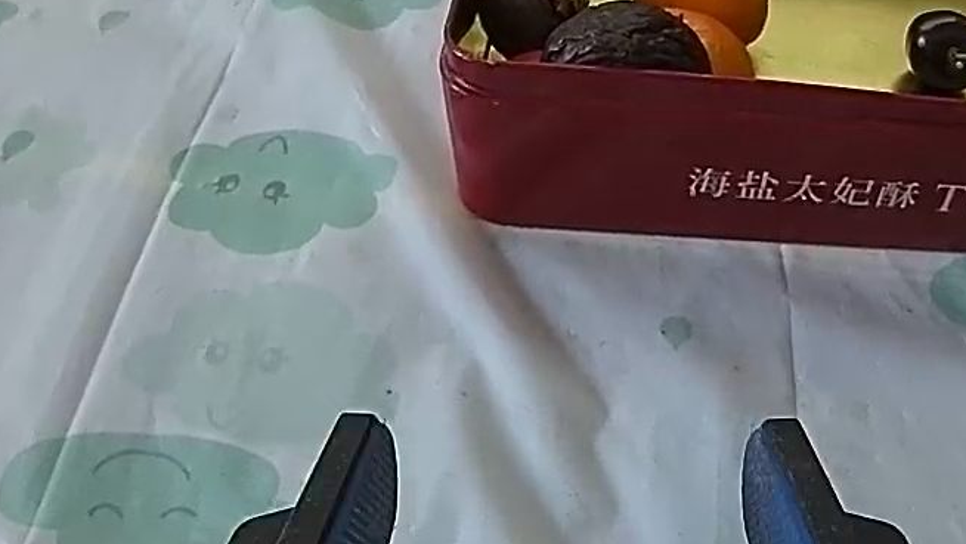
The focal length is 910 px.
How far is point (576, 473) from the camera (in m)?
0.186
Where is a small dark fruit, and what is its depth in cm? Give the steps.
Location: (613, 30)
Edge pixels: (555, 30), (700, 39)
Span in pixels = sqrt((700 - 555)^2 + (39 - 30)^2) = 145 px
Physical span ≈ 3.2 cm
Distance from the camera = focal length * physical span / span in pixels = 910 * 3.2 / 145 = 20.1 cm
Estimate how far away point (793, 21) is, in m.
0.289
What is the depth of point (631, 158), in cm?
21.1
